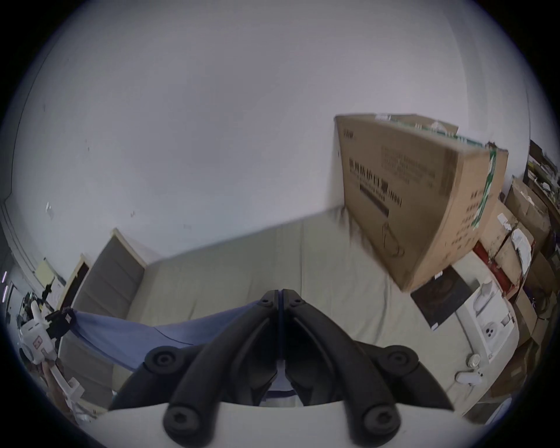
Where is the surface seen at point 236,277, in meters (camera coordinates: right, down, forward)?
(-0.200, 0.245, 0.727)

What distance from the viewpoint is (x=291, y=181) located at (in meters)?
0.82

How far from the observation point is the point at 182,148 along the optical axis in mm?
639

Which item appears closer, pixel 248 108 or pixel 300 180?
pixel 248 108

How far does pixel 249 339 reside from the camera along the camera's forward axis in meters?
0.06

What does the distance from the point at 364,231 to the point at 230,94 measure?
33.86 inches

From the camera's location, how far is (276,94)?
562 millimetres

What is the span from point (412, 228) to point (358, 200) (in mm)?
366

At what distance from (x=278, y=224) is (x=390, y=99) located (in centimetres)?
95.6

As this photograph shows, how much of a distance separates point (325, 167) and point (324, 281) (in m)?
0.55

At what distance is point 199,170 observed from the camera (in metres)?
0.72

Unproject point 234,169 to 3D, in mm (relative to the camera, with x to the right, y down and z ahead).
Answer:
(-215, -263, 745)

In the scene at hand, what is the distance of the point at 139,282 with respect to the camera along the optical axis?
0.87m

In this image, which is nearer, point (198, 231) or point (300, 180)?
point (300, 180)

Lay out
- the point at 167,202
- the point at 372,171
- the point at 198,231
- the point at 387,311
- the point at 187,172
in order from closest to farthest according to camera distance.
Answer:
the point at 387,311
the point at 372,171
the point at 187,172
the point at 167,202
the point at 198,231

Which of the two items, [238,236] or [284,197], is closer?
[284,197]

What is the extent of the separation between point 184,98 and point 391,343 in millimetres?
1200

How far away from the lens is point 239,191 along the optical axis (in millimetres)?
815

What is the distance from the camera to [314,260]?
0.69m

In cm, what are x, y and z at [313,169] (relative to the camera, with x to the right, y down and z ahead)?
(16.7, -27.4, 79.5)

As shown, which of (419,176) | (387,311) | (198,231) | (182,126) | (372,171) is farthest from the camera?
(198,231)

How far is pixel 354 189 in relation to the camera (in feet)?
2.38

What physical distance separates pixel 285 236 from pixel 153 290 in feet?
2.90
